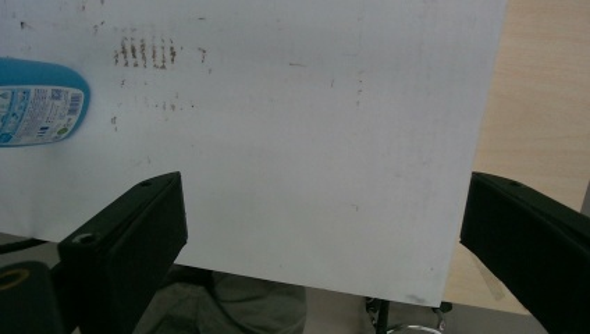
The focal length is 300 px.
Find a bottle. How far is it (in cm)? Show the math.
Position in the image: (43, 89)
Edge pixels: (45, 63), (45, 142)
Apparent span = 142 - 63 = 79 px
Actual span ≈ 8.1 cm
Depth = focal length * actual span / apparent span = 300 * 8.1 / 79 = 30.8 cm
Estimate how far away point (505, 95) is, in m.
0.282
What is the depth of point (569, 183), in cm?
28.6
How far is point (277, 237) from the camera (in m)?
0.333
